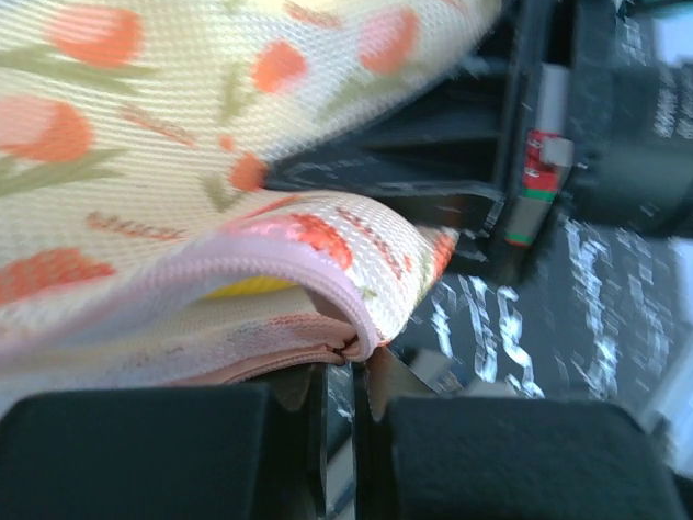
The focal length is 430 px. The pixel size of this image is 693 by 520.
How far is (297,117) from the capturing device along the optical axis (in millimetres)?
159

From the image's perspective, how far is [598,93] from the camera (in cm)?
11.8

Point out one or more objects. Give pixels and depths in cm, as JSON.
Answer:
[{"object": "yellow bra", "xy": [247, 287], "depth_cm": 10.0}]

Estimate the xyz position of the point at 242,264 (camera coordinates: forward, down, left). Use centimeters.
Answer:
(9.2, 0.1, 2.2)

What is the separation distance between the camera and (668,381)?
556 mm

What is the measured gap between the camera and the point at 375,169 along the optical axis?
0.472 feet

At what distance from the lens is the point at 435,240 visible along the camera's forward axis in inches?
5.38

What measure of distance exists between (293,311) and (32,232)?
0.087 meters

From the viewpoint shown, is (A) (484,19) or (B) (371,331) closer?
(B) (371,331)

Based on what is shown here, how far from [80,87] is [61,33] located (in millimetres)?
15

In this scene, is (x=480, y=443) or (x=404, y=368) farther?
(x=404, y=368)

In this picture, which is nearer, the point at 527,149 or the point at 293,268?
the point at 293,268

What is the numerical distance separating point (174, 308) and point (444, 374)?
0.186 meters

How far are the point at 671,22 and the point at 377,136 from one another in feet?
1.987

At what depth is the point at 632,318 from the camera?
47.8 cm

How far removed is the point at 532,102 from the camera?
0.406 feet

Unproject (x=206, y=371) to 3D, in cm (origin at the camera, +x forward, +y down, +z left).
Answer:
(9.8, 2.6, 3.2)

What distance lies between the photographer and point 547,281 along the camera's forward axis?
36.2 cm
